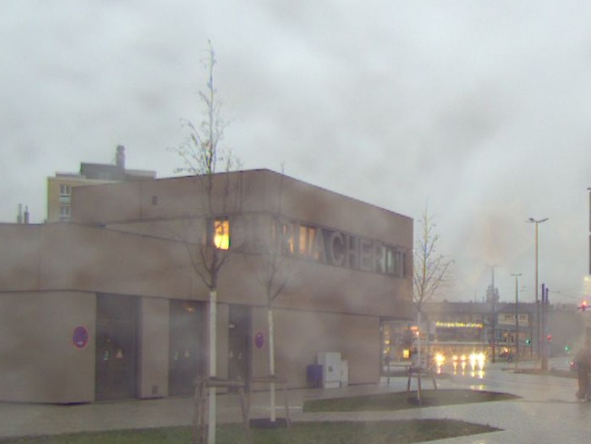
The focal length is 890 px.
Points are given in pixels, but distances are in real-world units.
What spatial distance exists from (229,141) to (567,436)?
6.81 m

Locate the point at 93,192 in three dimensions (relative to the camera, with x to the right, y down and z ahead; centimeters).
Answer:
(-766, -100, 3584)

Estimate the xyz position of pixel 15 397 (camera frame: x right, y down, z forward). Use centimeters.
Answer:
(-723, 441, 2389)

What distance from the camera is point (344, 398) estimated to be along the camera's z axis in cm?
2508

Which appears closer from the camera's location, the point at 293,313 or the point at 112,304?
the point at 112,304

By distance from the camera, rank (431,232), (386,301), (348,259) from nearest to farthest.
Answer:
1. (431,232)
2. (348,259)
3. (386,301)

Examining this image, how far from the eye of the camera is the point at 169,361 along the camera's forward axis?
28059 millimetres

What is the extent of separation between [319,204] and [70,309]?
13563mm

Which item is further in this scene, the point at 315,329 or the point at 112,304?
the point at 315,329

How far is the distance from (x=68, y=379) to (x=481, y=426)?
12089 millimetres

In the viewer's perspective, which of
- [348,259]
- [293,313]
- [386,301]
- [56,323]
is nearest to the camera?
[56,323]

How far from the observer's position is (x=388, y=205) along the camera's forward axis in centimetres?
4087

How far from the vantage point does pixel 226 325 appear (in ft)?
99.8

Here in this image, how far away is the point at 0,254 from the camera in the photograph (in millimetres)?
24960

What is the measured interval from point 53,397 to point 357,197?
17880mm

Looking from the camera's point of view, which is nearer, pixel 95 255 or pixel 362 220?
pixel 95 255

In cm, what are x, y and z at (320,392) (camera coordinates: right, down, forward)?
(79, 506, 2728)

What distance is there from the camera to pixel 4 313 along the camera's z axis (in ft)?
81.0

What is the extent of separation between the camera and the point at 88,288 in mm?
24380

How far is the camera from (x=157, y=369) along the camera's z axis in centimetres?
2666

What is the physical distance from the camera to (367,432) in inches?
596

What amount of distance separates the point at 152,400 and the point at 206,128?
1145 centimetres

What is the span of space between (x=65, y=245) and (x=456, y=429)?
12.8 metres
